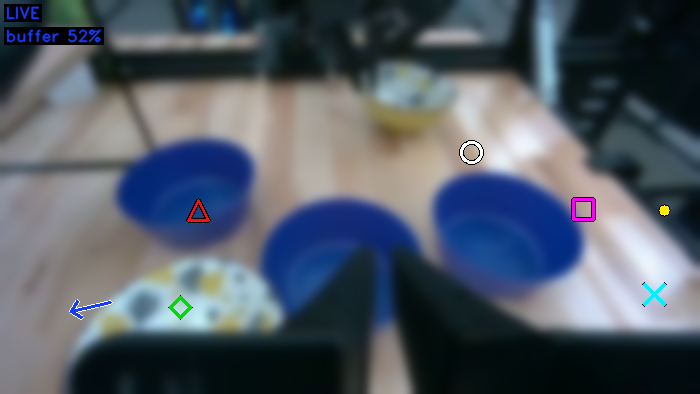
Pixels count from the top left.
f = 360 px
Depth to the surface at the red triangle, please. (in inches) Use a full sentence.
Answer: Relative to the camera, the surface at the red triangle sits at a depth of 14.5 inches.
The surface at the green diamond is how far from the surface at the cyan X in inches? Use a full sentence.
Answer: The real-world distance between the surface at the cyan X and the surface at the green diamond is approximately 15.5 inches.
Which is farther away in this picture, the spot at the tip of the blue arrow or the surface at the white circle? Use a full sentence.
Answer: Of the two, the spot at the tip of the blue arrow and the surface at the white circle, the farther is the surface at the white circle.
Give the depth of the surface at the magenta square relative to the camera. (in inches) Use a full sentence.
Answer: Looking through the camera, the surface at the magenta square is about 15.0 inches away.
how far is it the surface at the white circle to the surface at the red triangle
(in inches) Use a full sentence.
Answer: Taking depth into account, the surface at the white circle and the surface at the red triangle are 13.0 inches apart.
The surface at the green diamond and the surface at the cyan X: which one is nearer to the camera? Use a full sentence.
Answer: Between the surface at the green diamond and the surface at the cyan X, the one more in the foreground is the surface at the green diamond.
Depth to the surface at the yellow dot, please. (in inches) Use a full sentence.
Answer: The surface at the yellow dot is at a depth of 15.1 inches.
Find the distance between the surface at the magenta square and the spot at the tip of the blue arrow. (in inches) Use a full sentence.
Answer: Between the surface at the magenta square and the spot at the tip of the blue arrow, the distance is 19.5 inches.
